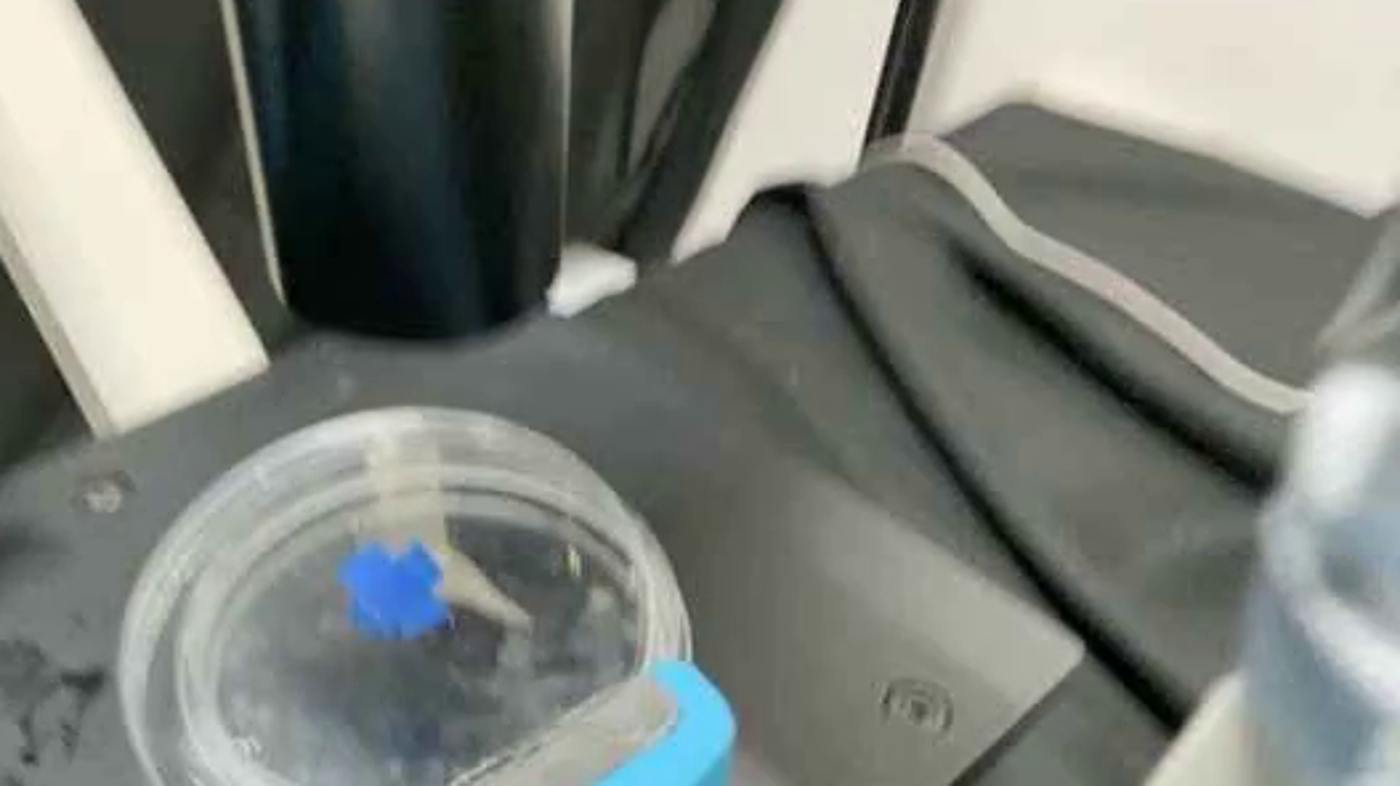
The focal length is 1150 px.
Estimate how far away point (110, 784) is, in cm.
20.9
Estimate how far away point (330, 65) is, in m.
0.149
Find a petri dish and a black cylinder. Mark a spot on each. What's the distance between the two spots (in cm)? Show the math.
Petri dish: at (399, 601), depth: about 23.0 cm
Black cylinder: at (399, 38), depth: about 14.7 cm
Difference in the image plane: about 7.5 cm
Depth difference = 23.0 - 14.7 = 8.3 cm
Distance = sqrt(difference in the image plane^2 + depth difference^2) = sqrt(7.5^2 + 8.3^2) = 11.2 cm
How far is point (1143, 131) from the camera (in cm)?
83.8
